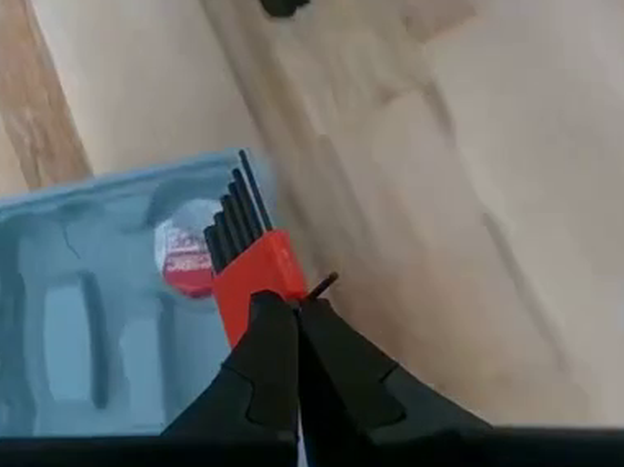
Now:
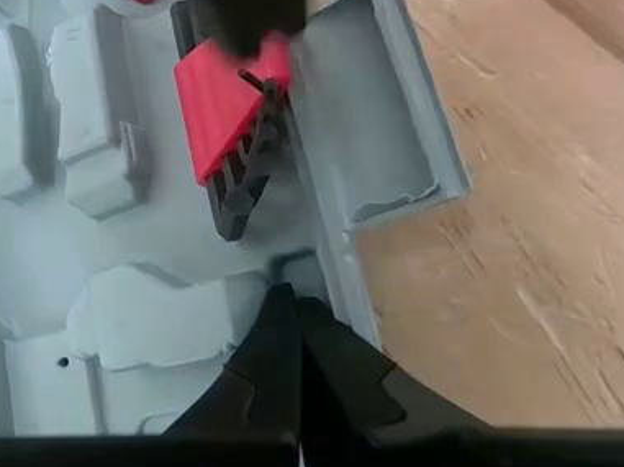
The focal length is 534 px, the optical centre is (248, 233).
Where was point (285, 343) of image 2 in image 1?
on the gripper
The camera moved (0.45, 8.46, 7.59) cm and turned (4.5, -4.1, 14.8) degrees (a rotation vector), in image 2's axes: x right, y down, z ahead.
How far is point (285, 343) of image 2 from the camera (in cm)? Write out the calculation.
Same point in image 1: it moves with the camera, so can't triangulate
Depth by eye ≈ 8.4 cm
